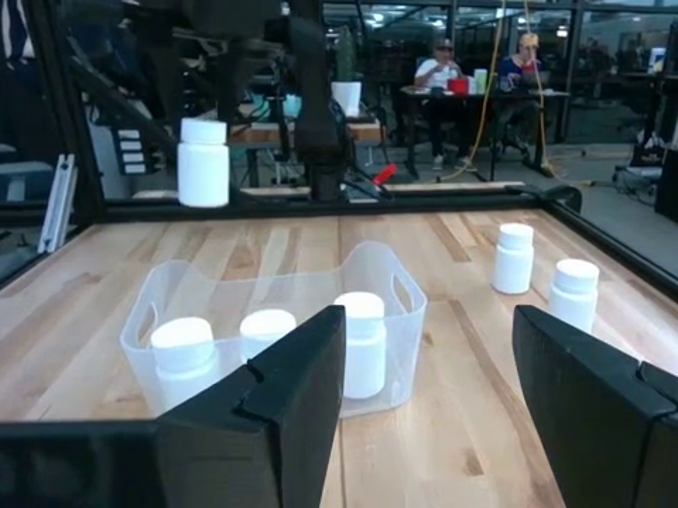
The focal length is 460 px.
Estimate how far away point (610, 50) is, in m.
4.26
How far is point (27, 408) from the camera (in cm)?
33.3
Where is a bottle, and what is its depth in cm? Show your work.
Location: (513, 273)
Opposite edges: (509, 294), (519, 222)
Size in pixels = sqrt((519 - 509)**2 + (294 - 222)**2) = 73 px
True size ~ 8.0 cm
Depth = focal length * true size / size in pixels = 460 * 8.0 / 73 = 50.4 cm
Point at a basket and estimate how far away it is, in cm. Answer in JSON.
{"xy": [180, 295], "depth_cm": 40.5}
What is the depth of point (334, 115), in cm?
67.5
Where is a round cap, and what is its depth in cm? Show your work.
Location: (575, 280)
Opposite edges: (554, 276), (598, 276)
Size in pixels = 598 - 554 = 44 px
True size ~ 3.6 cm
Depth = focal length * true size / size in pixels = 460 * 3.6 / 44 = 37.6 cm
